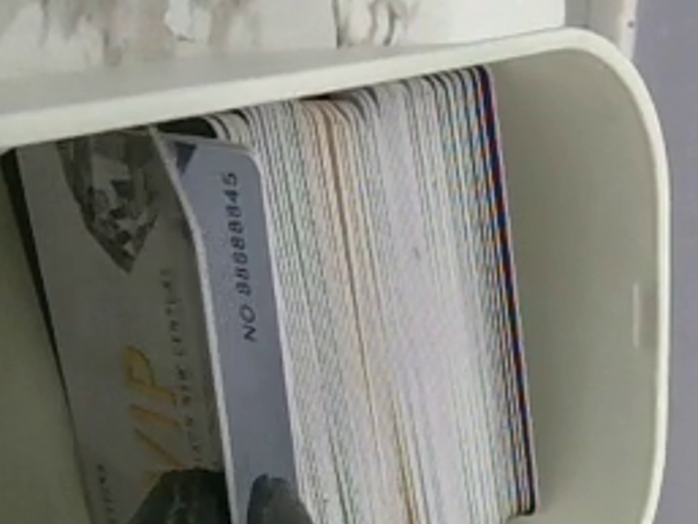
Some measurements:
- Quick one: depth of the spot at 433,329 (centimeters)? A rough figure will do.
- 19 cm
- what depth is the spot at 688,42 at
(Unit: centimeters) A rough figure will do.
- 34 cm
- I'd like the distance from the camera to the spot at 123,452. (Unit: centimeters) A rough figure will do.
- 19 cm
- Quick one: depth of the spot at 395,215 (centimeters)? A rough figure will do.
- 19 cm
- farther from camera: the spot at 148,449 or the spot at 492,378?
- the spot at 492,378
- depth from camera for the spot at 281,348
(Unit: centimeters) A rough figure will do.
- 16 cm
